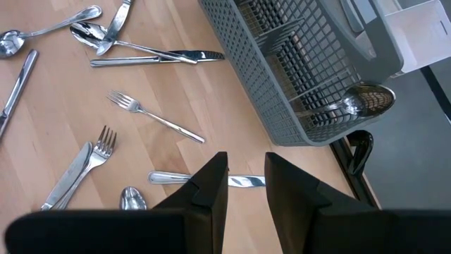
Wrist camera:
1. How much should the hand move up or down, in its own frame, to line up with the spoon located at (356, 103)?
2.4cm down
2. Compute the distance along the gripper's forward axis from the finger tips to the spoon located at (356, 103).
20.1cm
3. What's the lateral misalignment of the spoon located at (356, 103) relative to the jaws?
16.5cm to the right
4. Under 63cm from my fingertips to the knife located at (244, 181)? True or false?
true
